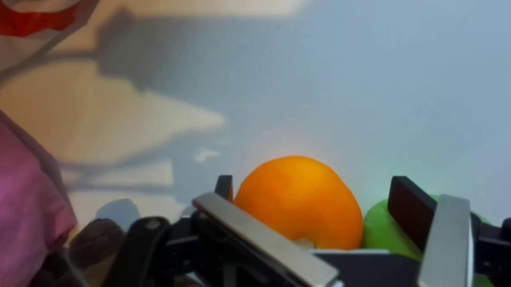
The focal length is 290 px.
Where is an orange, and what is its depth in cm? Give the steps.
Position in the image: (299, 199)
Opposite edges: (254, 169), (362, 236)
Apparent size = √((362 - 254)² + (236 - 169)²) = 127 px
Real size ≈ 7.8 cm
Depth = focal length × real size / apparent size = 290 × 7.8 / 127 = 17.8 cm
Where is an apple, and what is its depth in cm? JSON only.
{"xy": [383, 229], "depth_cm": 17.3}
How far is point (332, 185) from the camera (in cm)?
17.7
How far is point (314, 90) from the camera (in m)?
0.187
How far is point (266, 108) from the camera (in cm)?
19.0
